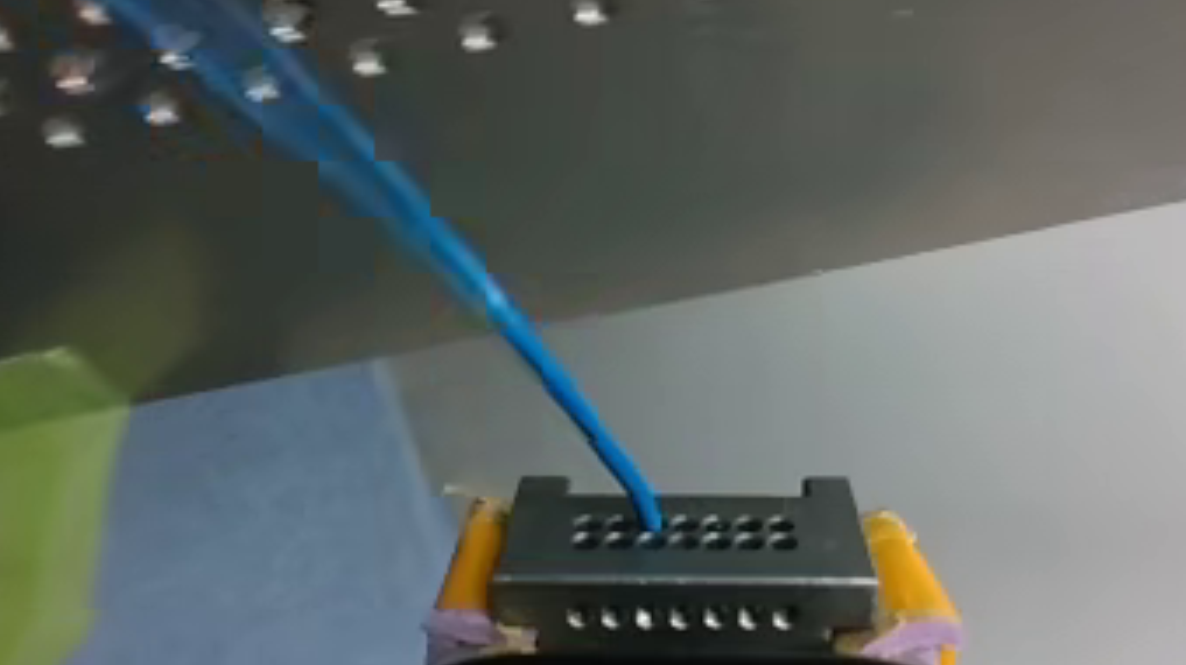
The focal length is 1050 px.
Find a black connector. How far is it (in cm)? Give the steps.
Location: (680, 600)
Edge pixels: (495, 565), (872, 565)
Size in the image = 872 - 495 = 377 px
True size ~ 4.5 cm
Depth = focal length * true size / size in the image = 1050 * 4.5 / 377 = 12.5 cm
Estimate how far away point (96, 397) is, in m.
0.243
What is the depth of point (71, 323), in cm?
22.8
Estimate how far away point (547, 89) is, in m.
0.189
